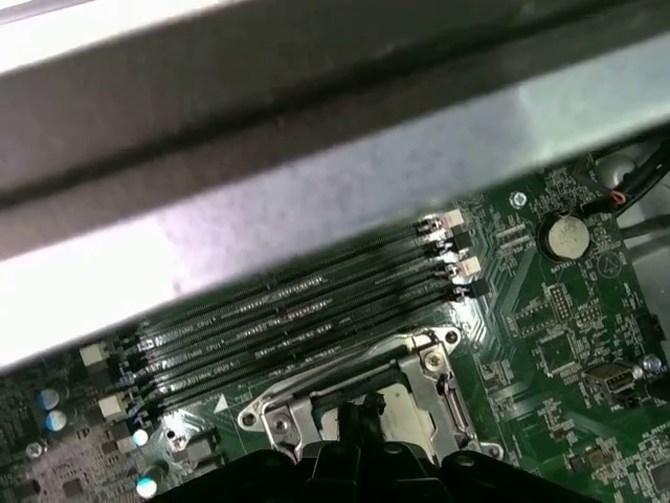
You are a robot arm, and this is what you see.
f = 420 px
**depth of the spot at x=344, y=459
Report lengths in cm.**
9.7 cm

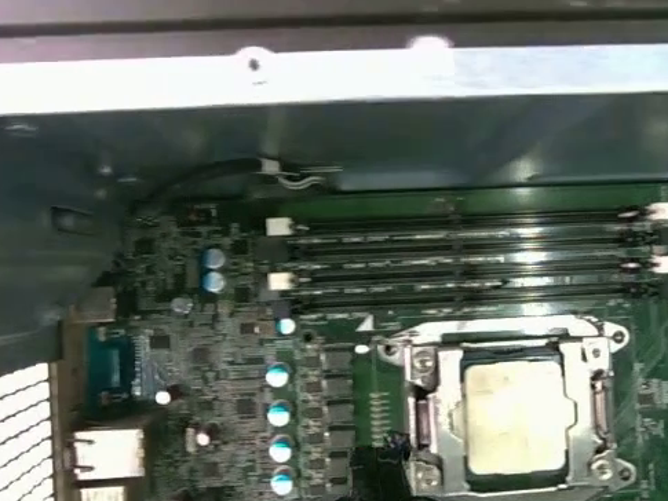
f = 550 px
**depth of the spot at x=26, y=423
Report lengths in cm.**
16.7 cm

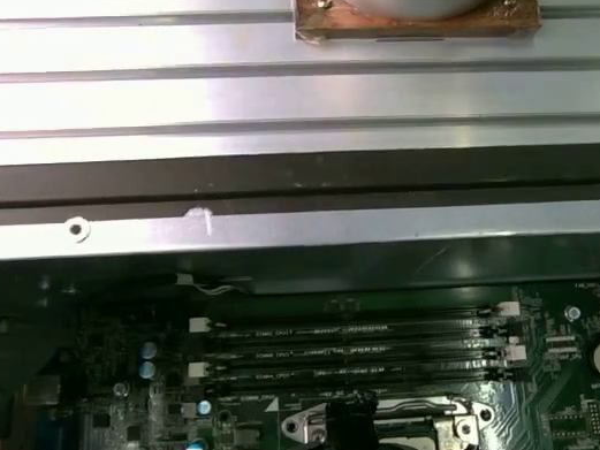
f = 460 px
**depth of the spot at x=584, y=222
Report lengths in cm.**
8.8 cm

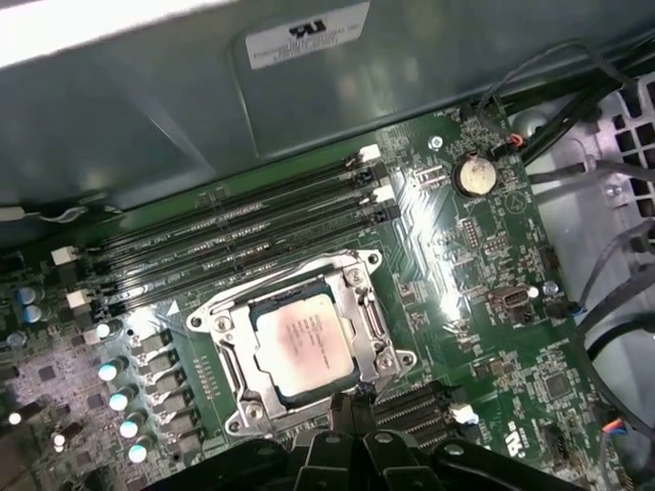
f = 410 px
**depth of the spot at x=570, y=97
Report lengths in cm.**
24.2 cm

